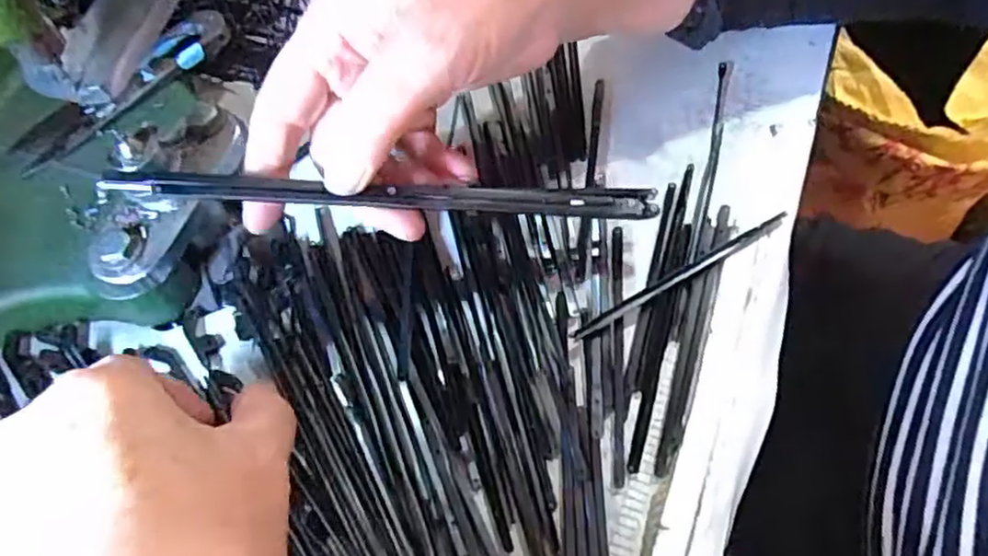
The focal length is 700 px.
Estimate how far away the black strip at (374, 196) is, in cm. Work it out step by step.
Opposite edges: (101, 186), (660, 206)
Real size ≈ 19.3 cm
Apparent size = √((660 − 101)² + (206 − 186)²) = 559 px
Distance from the camera = focal length × real size ÷ apparent size = 700 × 19.3 ÷ 559 = 24.2 cm
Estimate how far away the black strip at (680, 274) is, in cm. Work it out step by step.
Opposite edges: (572, 339), (785, 216)
Real size ≈ 9.2 cm
Apparent size = √((785 − 572)² + (339 − 216)²) = 246 px
Distance from the camera = focal length × real size ÷ apparent size = 700 × 9.2 ÷ 246 = 26.2 cm
